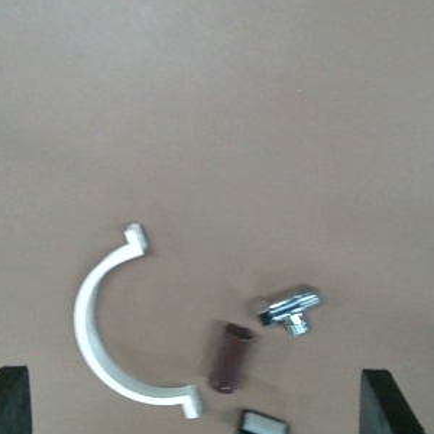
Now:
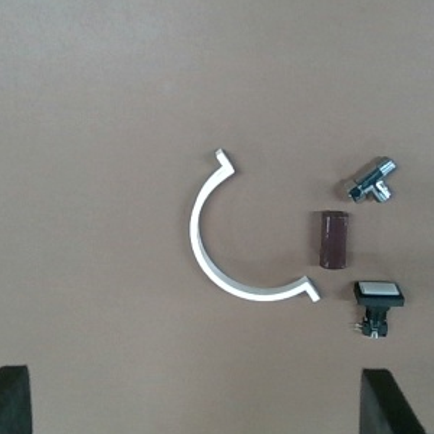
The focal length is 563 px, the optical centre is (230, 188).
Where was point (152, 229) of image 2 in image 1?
[43, 284]
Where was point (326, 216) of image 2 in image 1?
[229, 331]
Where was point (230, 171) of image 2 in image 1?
[141, 250]
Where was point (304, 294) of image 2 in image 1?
[180, 408]
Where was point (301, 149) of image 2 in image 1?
[224, 250]
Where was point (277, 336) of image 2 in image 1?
out of view
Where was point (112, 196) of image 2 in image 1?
[10, 236]
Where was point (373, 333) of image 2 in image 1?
out of view
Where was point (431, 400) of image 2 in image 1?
out of view
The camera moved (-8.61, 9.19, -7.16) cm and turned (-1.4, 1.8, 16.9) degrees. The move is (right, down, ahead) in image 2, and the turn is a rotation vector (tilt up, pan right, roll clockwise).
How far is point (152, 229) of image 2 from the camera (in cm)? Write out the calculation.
Match in image 1: (43, 284)
Lens distortion: small
Corrected for the turn = (43, 284) rotated by (1.4, -1.8, -16.9) degrees = (59, 324)
Parallax in y = 324 - 229 = 95 px
Pixels from centre = 324 - 188 = 136 px
Depth = (focal length * move down - pixels from centre * move ahead) / parallax = (563 * 9.19 - 136 * (-7.16)) / 95 = (5173.97 - (-973.76)) / 95 = 6147.73 / 95 = 64.7 cm
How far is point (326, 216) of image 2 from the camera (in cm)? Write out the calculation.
Match in image 1: (229, 331)
Lens distortion: small
Corrected for the turn = (229, 331) rotated by (1.4, -1.8, -16.9) degrees = (251, 313)
Parallax in y = 313 - 216 = 97 px
Pixels from centre = 313 - 188 = 125 px
Depth = (focal length * move down - pixels from centre * move ahead) / parallax = (563 * 9.19 - 125 * (-7.16)) / 97 = (5173.97 - (-895)) / 97 = 6068.97 / 97 = 62.6 cm
